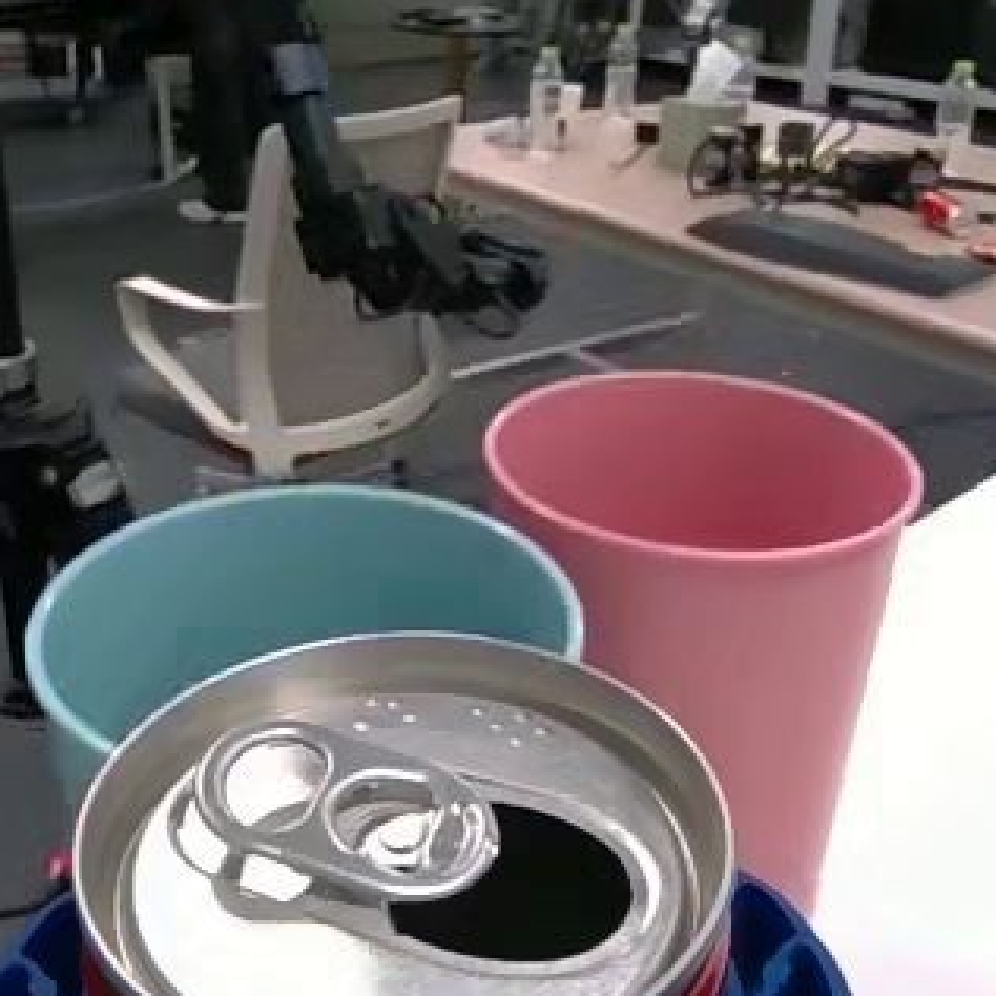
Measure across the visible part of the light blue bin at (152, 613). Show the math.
Real size: about 16.3 cm
Edges: (33, 685), (522, 539)
Apparent size = sqrt((522 - 33)^2 + (685 - 539)^2) = 510 px
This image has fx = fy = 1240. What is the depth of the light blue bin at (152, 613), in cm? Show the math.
Depth = focal length * real size / apparent size = 1240 * 16.3 / 510 = 39.6 cm
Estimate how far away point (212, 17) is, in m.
4.245
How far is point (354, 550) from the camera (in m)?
0.443
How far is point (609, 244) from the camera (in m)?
2.053
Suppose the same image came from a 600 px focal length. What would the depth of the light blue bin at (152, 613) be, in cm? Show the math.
Depth = focal length * real size / apparent size = 600 * 16.3 / 510 = 19.2 cm
